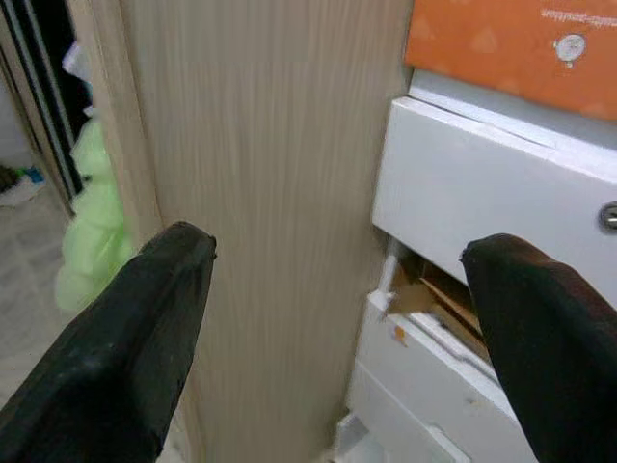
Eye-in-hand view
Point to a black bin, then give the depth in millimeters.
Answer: No black bin visible
